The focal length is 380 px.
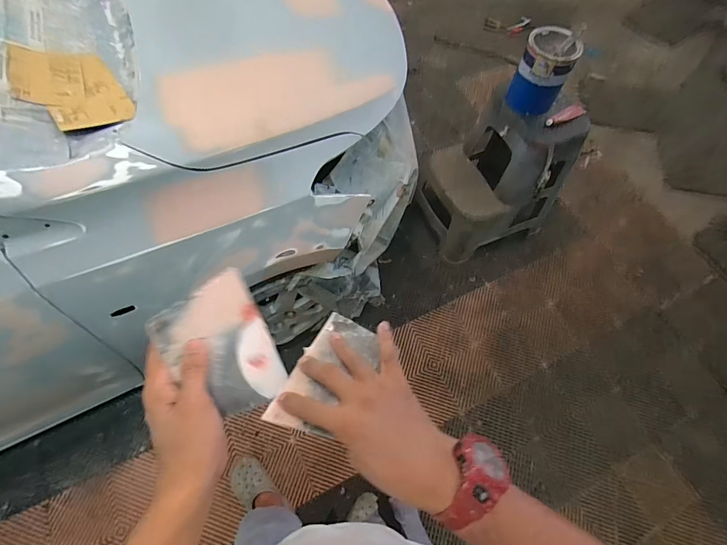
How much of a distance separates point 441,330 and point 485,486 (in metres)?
1.308

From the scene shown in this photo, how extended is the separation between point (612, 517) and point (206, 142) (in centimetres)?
165.7

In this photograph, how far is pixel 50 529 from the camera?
1.267 metres

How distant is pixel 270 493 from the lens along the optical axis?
1.269 metres

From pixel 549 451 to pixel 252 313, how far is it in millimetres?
1365

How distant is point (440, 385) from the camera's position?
150.8 cm

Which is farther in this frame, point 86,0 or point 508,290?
point 508,290

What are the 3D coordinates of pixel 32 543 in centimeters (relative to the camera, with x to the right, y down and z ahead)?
(-107.1, 87.7, 123.2)

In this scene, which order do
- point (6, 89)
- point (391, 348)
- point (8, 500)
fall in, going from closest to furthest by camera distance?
point (391, 348)
point (6, 89)
point (8, 500)

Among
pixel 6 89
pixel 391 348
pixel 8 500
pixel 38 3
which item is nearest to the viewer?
pixel 391 348

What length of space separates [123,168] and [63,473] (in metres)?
1.265

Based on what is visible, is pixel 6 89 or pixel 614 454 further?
pixel 614 454

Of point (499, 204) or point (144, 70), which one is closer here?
point (144, 70)

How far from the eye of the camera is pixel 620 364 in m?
1.588

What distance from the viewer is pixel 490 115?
144.5cm

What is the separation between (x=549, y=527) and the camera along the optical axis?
32.3 cm

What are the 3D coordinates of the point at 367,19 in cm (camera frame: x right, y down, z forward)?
(1.1, -73.0, 109.8)

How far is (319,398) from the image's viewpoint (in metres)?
0.398

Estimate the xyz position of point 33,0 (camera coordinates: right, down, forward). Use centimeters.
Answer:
(-73.3, -60.3, 84.7)

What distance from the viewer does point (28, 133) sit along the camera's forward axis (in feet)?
2.290

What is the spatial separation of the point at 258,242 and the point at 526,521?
0.740 meters

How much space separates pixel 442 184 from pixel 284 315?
32.65 inches

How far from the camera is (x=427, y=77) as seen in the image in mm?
2158
